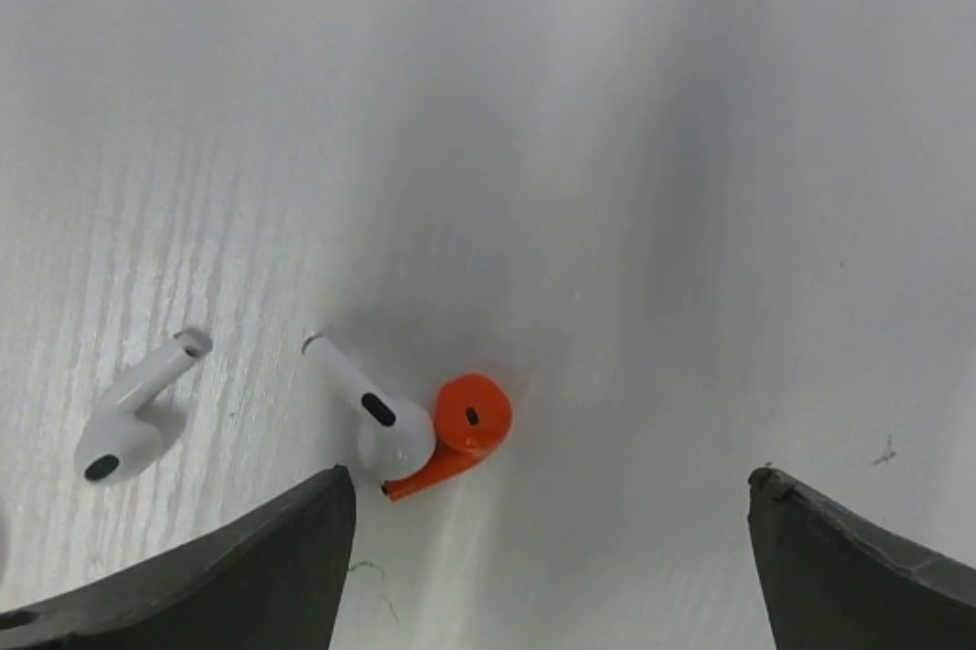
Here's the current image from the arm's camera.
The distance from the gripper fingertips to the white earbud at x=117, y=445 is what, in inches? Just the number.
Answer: 3.2
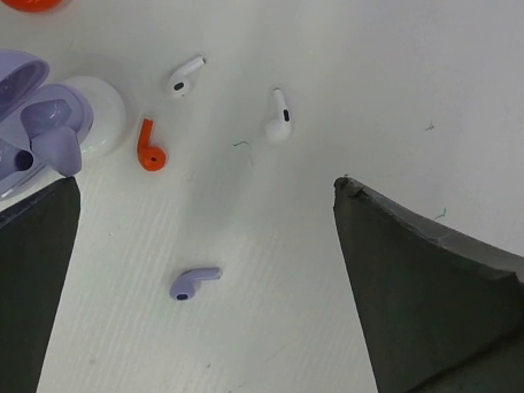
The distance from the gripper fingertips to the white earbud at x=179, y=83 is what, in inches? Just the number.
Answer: 5.1
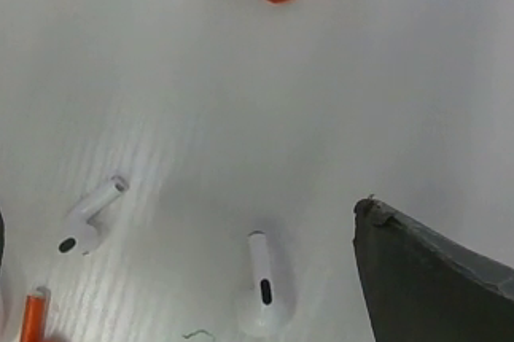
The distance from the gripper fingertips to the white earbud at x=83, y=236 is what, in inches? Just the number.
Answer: 2.7
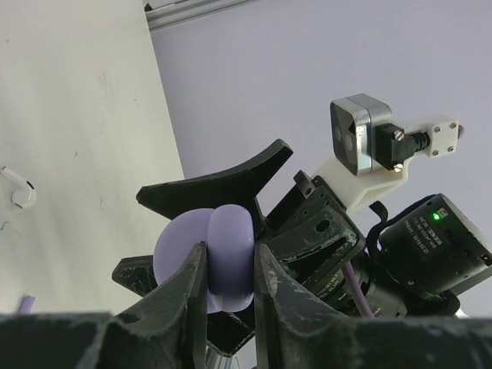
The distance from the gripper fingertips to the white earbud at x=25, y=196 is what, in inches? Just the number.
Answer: 7.1
